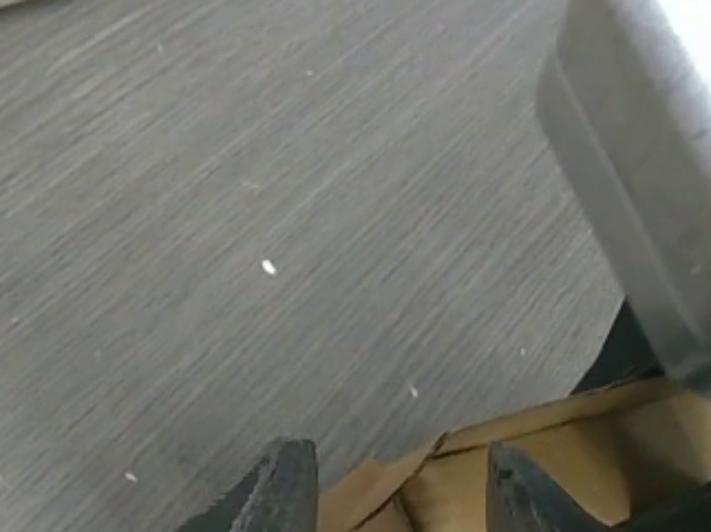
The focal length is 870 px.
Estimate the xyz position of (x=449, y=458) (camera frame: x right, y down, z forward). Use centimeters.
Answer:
(2.0, 4.1, 17.9)

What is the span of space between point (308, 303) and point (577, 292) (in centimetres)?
11.3

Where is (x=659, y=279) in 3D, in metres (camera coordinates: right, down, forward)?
(0.027, 0.001, 0.077)

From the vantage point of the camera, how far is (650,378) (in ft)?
0.620

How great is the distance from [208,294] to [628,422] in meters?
0.133

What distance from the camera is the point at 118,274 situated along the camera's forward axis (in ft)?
0.858

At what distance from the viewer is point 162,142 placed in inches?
11.30

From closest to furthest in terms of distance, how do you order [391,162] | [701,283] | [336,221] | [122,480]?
[701,283] → [122,480] → [336,221] → [391,162]

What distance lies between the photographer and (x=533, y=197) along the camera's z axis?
0.344 metres

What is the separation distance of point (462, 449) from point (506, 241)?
16.1 cm

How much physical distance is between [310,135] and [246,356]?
0.088 metres

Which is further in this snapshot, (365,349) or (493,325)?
(493,325)

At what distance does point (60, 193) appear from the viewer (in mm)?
266

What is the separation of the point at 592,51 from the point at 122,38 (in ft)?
0.811

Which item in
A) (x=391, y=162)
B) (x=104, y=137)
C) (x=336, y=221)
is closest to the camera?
(x=104, y=137)

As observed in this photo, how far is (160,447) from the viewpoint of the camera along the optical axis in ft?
0.800

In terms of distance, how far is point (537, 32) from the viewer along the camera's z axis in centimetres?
38.7

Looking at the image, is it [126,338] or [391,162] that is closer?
[126,338]

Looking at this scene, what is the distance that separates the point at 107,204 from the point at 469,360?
5.04 inches

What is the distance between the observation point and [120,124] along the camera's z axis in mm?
284

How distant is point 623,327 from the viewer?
7.23 inches

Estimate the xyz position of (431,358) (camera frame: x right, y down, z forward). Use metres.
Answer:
(0.026, 0.032, 0.293)

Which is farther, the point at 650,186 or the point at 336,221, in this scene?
the point at 336,221
